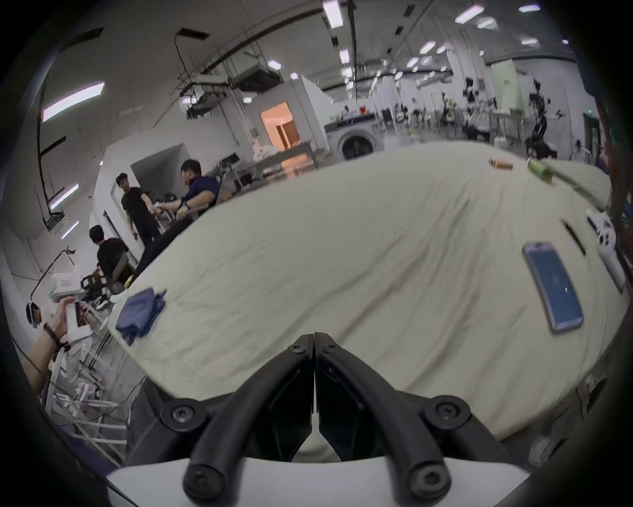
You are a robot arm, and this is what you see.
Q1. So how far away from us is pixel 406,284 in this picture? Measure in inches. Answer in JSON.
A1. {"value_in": 9.4}

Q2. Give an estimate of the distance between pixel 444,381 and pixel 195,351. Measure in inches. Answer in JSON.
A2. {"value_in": 14.7}

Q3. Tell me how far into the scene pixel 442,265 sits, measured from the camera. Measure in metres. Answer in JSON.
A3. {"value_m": 0.234}

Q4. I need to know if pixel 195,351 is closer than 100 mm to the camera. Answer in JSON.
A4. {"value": false}

